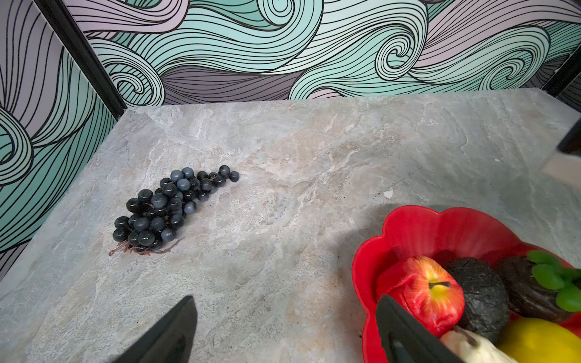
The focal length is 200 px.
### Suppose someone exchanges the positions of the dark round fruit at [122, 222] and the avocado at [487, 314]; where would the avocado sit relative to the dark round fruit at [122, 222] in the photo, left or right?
Left.

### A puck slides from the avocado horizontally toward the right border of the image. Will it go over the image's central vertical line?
No.

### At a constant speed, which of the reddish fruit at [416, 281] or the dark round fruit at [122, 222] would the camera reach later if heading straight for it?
The dark round fruit.

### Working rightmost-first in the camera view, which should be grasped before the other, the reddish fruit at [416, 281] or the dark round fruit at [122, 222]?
The reddish fruit.

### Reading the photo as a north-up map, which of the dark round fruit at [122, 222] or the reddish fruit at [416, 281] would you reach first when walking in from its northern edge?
The dark round fruit.

